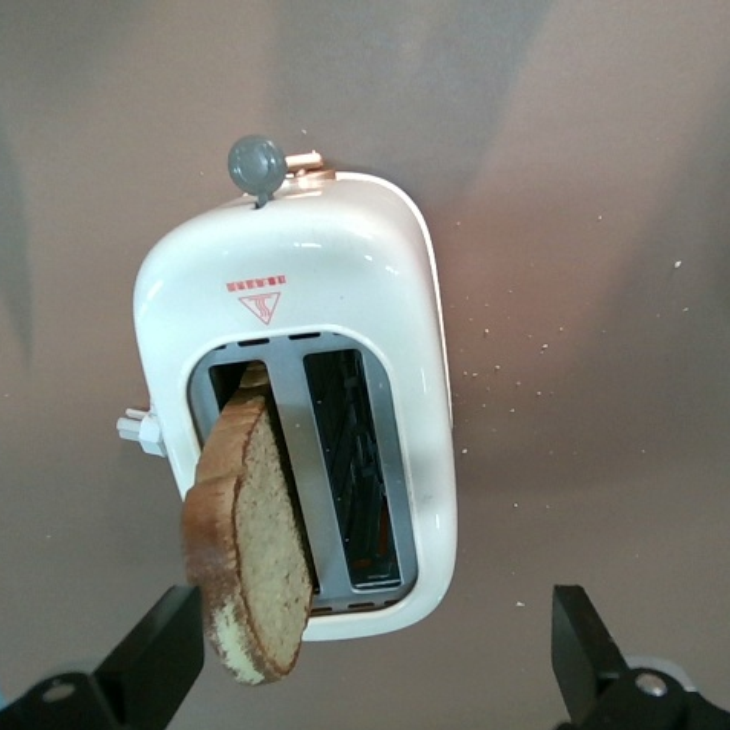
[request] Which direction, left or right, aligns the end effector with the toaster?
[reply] left
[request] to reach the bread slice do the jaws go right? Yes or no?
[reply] no
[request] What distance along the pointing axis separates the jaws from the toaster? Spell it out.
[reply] eight centimetres
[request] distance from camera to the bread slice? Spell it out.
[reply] twenty-two centimetres
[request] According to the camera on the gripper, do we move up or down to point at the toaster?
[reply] up
